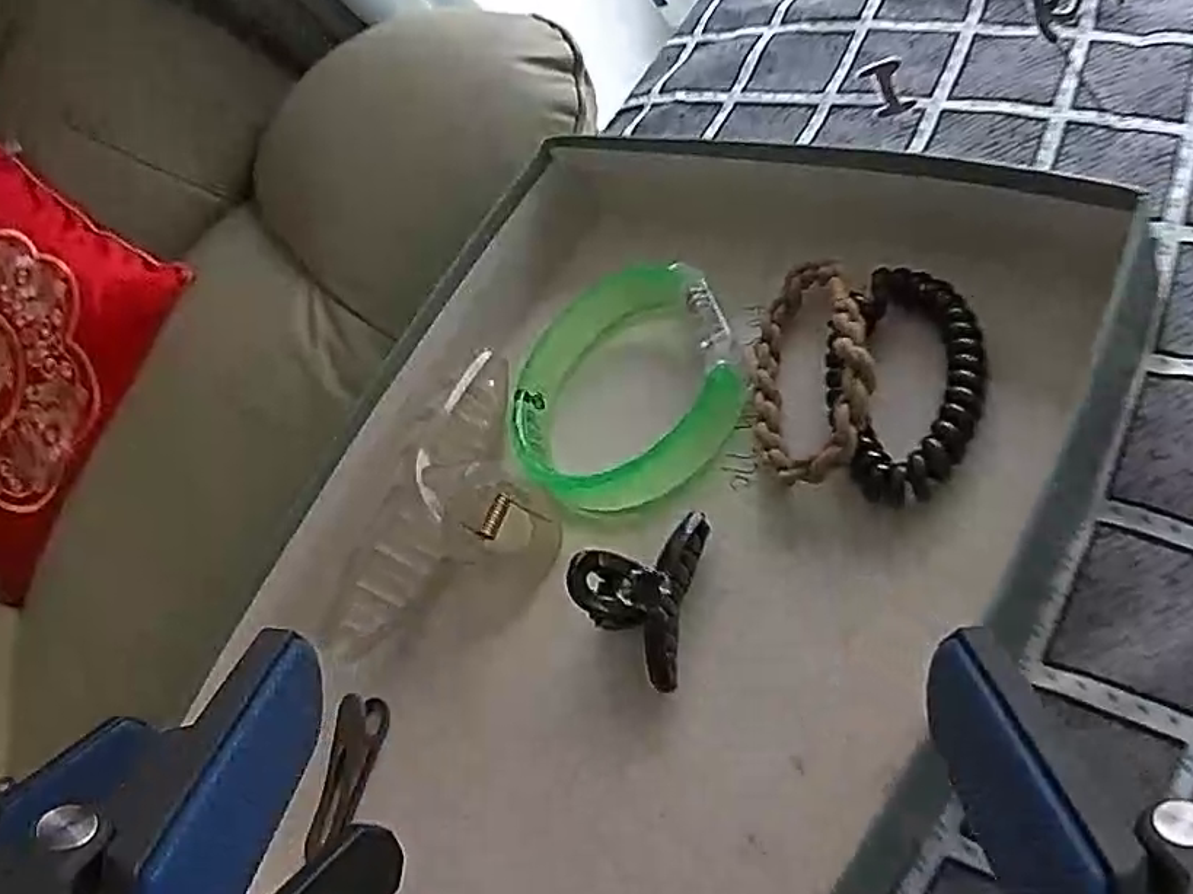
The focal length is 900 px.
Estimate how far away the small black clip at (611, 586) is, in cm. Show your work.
True size ≈ 2.8 cm
Endpoints: (567, 577), (683, 602)
Size in pixels = √((683 − 567)² + (602 − 577)²) = 119 px
Distance from the camera = focal length × true size / size in pixels = 900 × 2.8 / 119 = 21.2 cm
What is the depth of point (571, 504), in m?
0.248
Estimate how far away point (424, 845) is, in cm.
22.2
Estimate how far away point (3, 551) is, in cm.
76.6
